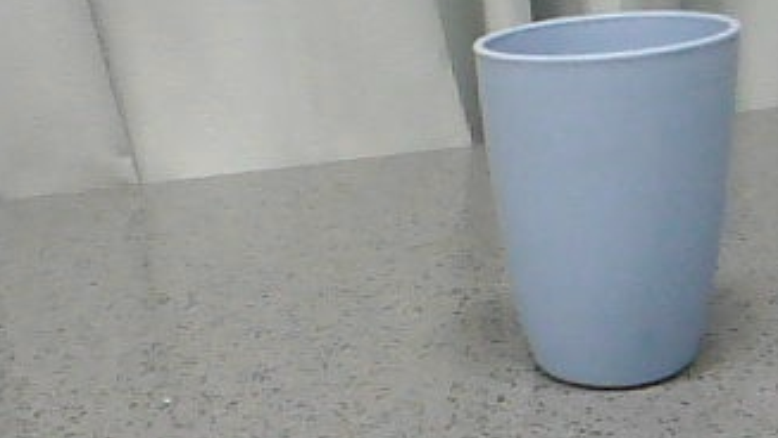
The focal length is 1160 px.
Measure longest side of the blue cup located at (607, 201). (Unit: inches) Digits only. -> 4.8
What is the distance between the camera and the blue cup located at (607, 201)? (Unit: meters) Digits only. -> 0.330
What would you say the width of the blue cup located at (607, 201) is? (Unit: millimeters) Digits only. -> 66
